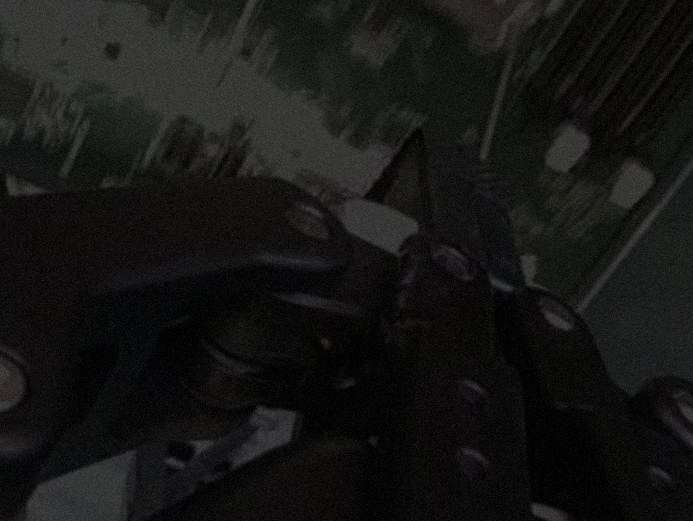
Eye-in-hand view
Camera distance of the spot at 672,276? 9.6 in.
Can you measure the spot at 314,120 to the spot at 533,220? 2.7 in.
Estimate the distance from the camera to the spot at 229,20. 9.7 in.
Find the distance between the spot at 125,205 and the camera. 4.0 in.
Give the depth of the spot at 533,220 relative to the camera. 10.8 in.
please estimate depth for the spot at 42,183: 10.1 in.
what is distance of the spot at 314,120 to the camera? 10.2 in.
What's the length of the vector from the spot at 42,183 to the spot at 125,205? 6.4 in.
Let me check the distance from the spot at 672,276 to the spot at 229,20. 5.1 in.
